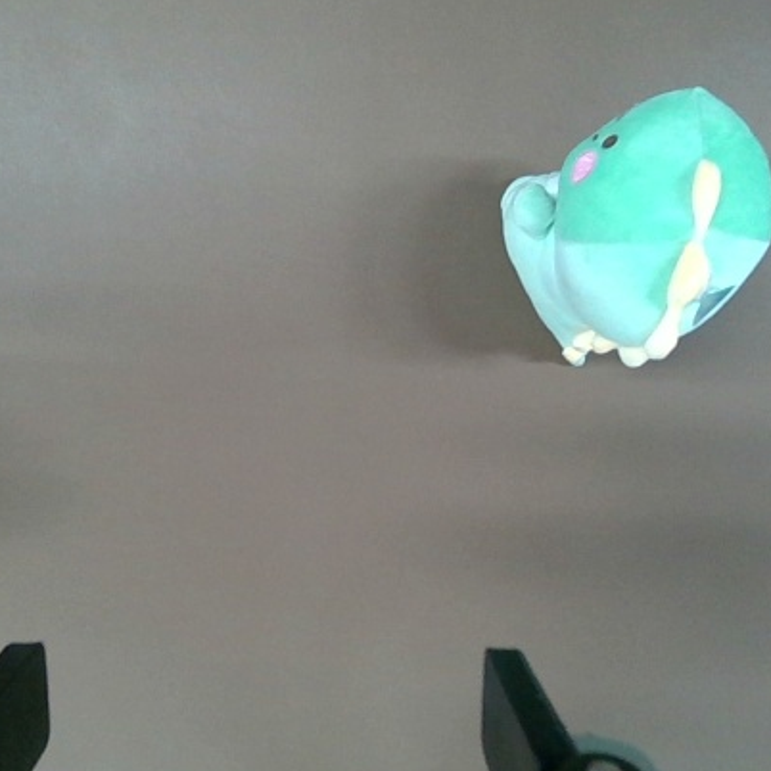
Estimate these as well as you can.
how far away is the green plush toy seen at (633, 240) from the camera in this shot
0.352 m.
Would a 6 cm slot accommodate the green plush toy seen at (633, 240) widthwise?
No.
